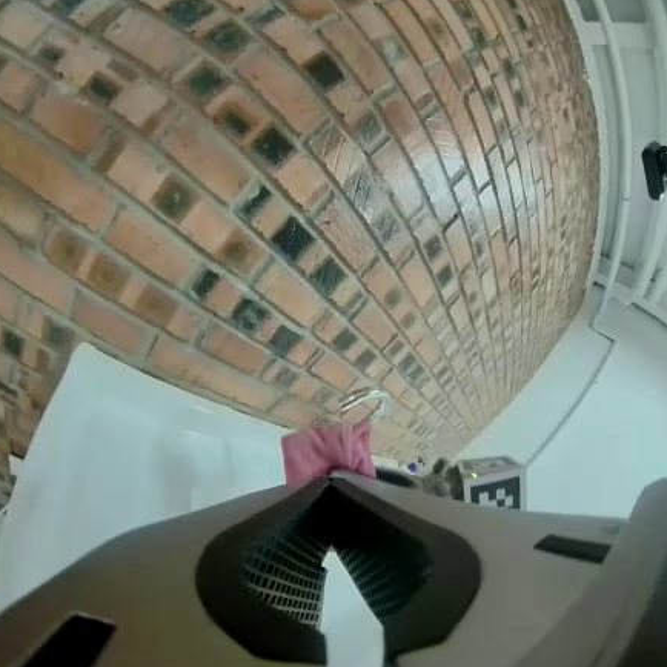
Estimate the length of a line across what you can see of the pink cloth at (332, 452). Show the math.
Real size: about 9.6 cm
Opposite edges: (283, 458), (370, 449)
Size in the image = sqrt((370 - 283)^2 + (458 - 449)^2) = 87 px
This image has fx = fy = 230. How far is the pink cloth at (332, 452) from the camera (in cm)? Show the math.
Distance from the camera = focal length * real size / size in the image = 230 * 9.6 / 87 = 25.4 cm
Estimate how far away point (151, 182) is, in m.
0.180
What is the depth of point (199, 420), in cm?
35.2
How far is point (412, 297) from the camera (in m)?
0.442
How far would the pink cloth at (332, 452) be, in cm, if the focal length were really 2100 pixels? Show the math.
Distance from the camera = focal length * real size / size in the image = 2100 * 9.6 / 87 = 231.7 cm
